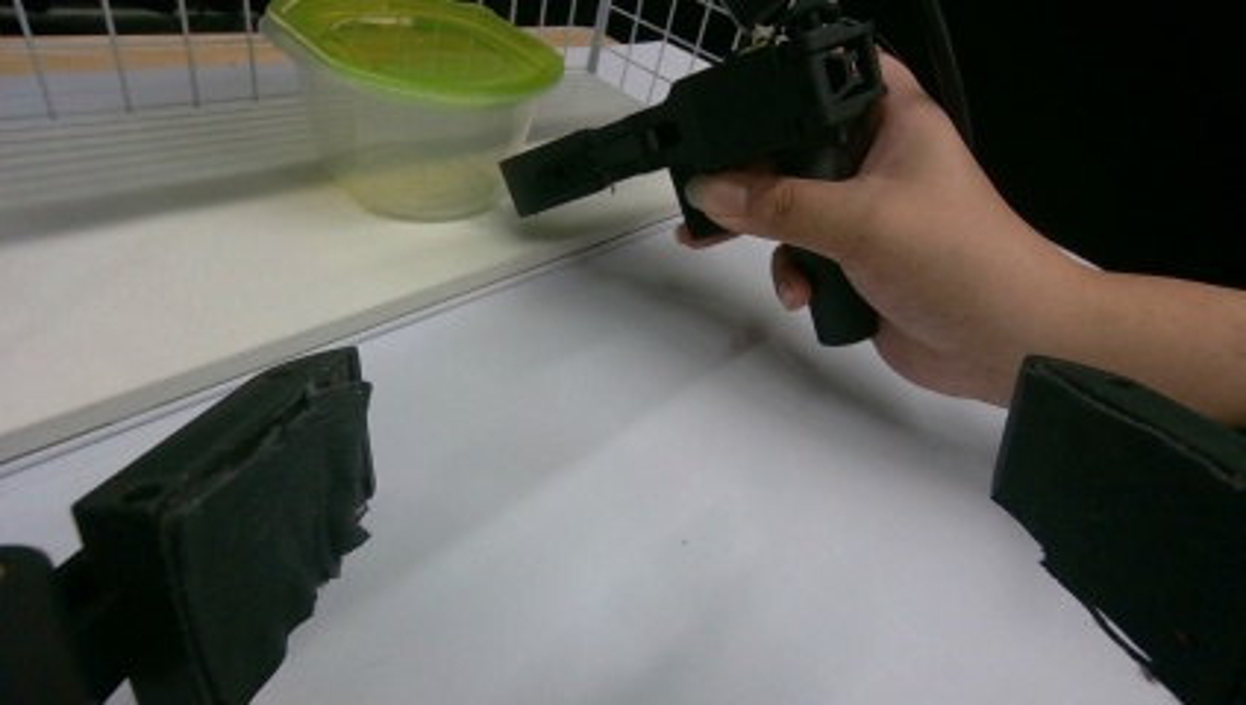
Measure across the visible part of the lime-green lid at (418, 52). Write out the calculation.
Physical size: about 9.6 cm
Endpoints: (312, 52), (556, 52)
Size in pixels = 556 - 312 = 244 px
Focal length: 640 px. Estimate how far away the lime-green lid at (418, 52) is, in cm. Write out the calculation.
Depth = focal length * physical size / size in pixels = 640 * 9.6 / 244 = 25.2 cm
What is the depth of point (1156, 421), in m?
0.069
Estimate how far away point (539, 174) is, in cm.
24.4
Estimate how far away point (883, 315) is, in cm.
23.2
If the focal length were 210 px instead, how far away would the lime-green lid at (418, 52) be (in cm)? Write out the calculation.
Depth = focal length * physical size / size in pixels = 210 * 9.6 / 244 = 8.3 cm
